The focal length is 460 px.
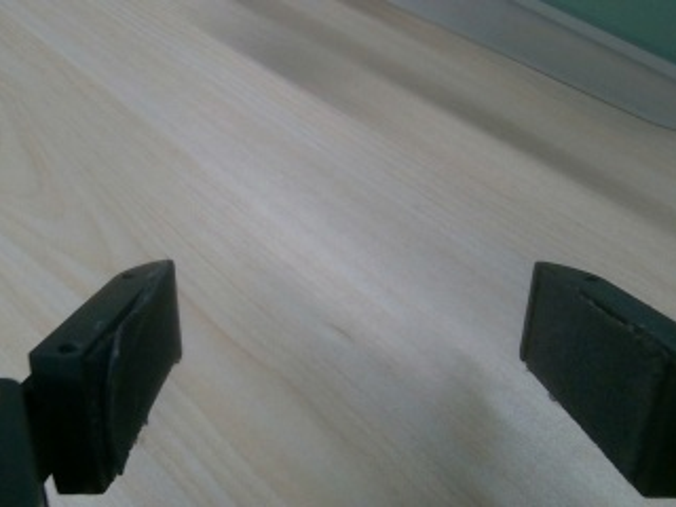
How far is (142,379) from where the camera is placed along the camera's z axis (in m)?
0.08

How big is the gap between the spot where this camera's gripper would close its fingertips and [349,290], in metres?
0.03

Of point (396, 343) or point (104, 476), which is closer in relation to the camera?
point (104, 476)

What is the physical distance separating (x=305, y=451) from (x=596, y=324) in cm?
8.0

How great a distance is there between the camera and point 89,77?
0.19 metres

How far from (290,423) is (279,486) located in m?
0.02

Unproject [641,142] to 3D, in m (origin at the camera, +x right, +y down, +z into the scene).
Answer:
(0.102, -0.038, 0.162)

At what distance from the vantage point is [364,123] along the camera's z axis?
0.17 m

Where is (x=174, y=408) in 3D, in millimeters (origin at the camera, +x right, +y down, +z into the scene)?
(-47, 45, 129)

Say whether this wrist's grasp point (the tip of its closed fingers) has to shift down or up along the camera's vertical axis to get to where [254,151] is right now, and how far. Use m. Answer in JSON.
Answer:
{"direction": "up", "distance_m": 0.044}

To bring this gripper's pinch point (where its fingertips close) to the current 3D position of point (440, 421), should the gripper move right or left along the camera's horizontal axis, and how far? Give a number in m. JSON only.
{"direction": "right", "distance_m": 0.026}

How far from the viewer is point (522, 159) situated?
0.16 metres

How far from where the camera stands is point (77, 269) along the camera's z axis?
0.15 metres

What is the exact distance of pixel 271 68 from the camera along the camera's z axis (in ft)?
0.60

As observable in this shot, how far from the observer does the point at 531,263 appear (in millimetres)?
144

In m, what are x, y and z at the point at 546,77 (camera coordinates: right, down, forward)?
(0.077, -0.066, 0.175)

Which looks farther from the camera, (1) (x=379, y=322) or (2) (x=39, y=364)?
(1) (x=379, y=322)

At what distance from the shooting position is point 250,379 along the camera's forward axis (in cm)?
13.2

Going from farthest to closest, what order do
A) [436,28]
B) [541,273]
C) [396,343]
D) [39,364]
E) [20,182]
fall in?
[436,28] > [20,182] > [396,343] > [541,273] > [39,364]

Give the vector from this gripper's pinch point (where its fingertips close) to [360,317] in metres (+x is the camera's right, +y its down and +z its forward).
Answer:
(0.005, 0.013, 0.026)

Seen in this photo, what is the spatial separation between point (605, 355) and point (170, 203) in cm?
13.5

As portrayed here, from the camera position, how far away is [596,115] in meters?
0.17

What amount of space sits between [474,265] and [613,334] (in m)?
0.07

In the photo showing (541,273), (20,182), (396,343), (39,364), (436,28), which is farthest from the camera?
(436,28)

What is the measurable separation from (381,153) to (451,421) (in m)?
0.09

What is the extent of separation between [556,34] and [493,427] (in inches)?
5.77

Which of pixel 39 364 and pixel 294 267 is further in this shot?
pixel 294 267
